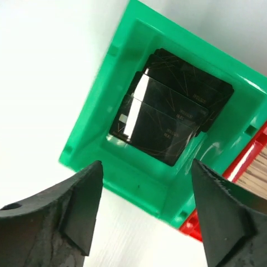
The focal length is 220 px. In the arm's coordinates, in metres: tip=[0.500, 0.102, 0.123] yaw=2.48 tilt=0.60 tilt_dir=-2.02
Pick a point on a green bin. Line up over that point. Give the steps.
Green bin: pixel (142, 183)
Spot straight below the gripper: (161, 129)
Gap right in the image ≈ -0.019 m
Gap up in the image ≈ -0.062 m
Image right, in the arm's axes = (cos(yaw), sin(yaw)) = (cos(2.48), sin(2.48)) = (-0.789, 0.614)
Image up, in the arm's axes = (-sin(yaw), cos(yaw)) = (-0.614, -0.789)
Move = gap right × image right + gap up × image up = -0.019 × (-0.789, 0.614) + (-0.062) × (-0.614, -0.789) = (0.053, 0.037) m
Goal = tip + move = (0.500, 0.102) + (0.053, 0.037) = (0.553, 0.139) m
Length of the move = √(0.053² + 0.037²) = 0.065 m
Lined up before moving (within 0.02 m)? 0.065 ≥ 0.02, so no
